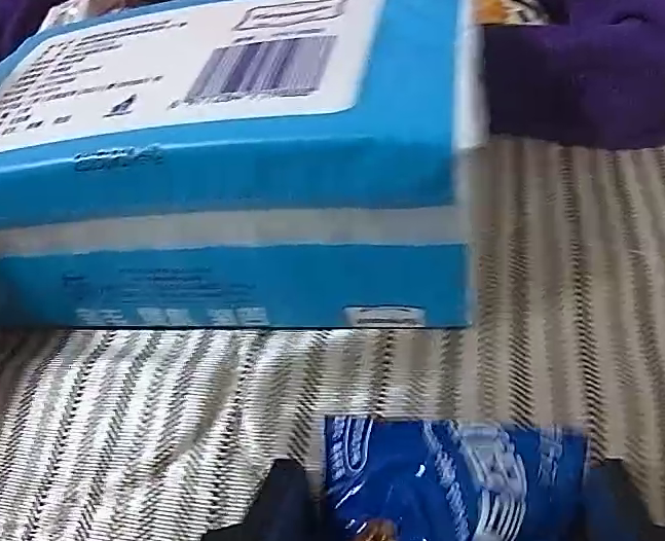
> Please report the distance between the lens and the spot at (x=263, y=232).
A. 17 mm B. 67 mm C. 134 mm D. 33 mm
C
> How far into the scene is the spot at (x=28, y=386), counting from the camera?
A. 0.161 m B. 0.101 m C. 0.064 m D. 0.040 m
A
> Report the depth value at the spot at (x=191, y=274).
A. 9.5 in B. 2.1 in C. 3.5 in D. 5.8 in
D
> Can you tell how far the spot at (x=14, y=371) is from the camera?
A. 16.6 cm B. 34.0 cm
A
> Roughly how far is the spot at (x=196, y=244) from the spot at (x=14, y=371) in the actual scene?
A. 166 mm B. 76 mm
B
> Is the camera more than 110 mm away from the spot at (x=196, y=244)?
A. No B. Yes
B
